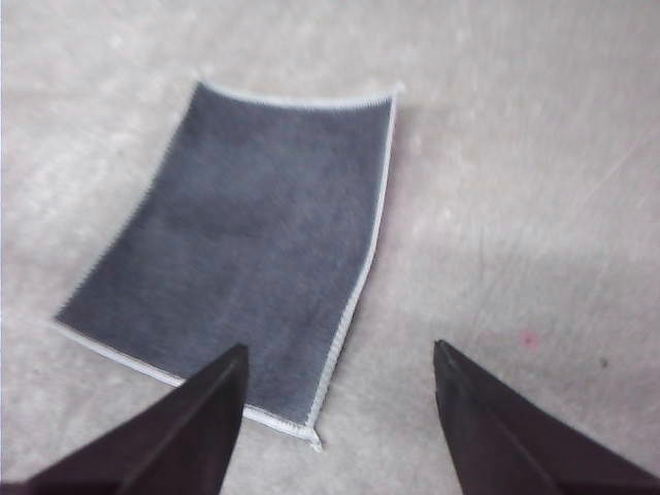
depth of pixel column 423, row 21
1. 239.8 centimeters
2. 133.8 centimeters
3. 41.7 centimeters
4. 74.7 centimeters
3. 41.7 centimeters
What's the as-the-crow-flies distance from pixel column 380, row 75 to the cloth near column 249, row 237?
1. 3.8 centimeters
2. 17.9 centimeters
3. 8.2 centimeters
2. 17.9 centimeters
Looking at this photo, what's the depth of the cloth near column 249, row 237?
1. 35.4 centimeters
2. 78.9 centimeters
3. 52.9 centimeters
1. 35.4 centimeters
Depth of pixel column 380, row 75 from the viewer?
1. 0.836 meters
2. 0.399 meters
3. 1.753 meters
2. 0.399 meters
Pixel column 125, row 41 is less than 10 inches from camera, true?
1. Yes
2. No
2. No
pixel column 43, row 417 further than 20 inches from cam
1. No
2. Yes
1. No
